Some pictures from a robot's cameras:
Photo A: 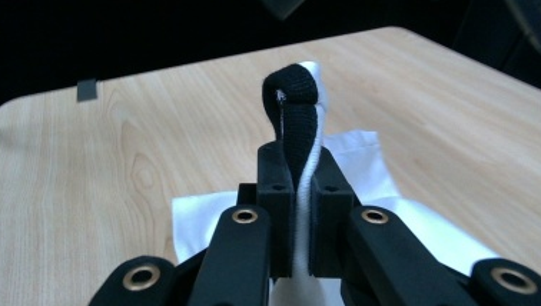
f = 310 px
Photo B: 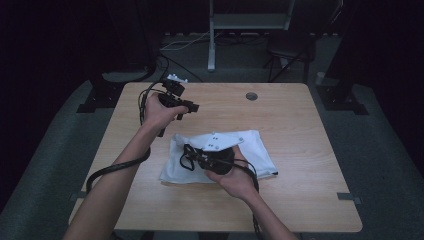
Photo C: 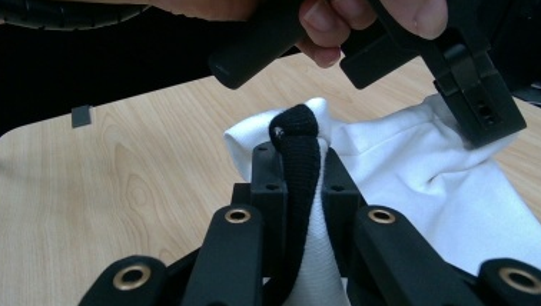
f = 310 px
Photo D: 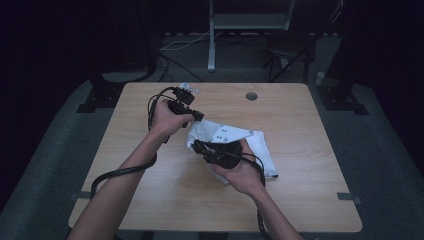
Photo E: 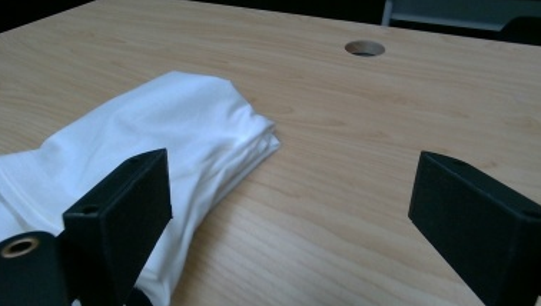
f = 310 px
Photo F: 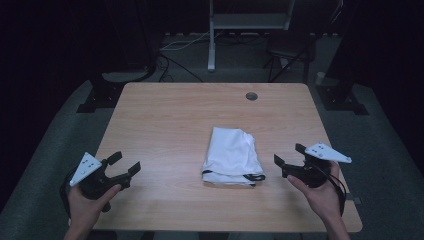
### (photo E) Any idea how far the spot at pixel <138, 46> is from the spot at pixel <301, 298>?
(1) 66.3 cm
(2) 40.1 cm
(2) 40.1 cm

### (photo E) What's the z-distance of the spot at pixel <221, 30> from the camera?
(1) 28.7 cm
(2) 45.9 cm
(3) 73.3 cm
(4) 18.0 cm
(2) 45.9 cm

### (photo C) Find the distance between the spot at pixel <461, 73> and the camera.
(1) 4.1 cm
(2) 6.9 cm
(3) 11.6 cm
(3) 11.6 cm

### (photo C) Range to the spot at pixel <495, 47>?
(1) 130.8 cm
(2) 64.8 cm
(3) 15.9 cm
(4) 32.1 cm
(1) 130.8 cm

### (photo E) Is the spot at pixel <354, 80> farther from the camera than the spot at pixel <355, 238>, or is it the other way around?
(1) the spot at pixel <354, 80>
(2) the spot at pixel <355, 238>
(1) the spot at pixel <354, 80>

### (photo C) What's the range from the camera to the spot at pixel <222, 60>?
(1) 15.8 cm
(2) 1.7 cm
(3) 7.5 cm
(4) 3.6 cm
(1) 15.8 cm

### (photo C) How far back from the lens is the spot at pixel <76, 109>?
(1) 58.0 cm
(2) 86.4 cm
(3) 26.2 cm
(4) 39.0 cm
(4) 39.0 cm

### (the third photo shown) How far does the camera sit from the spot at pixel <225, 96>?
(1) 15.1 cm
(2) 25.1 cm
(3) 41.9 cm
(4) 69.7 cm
(3) 41.9 cm

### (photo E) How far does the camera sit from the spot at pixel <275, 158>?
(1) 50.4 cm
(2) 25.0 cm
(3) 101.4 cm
(2) 25.0 cm

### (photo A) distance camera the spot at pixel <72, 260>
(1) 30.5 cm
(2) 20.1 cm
(2) 20.1 cm

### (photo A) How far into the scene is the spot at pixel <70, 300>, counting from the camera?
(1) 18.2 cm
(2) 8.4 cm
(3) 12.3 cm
(1) 18.2 cm

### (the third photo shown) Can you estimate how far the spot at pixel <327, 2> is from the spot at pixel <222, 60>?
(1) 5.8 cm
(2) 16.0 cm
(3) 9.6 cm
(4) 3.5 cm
(1) 5.8 cm

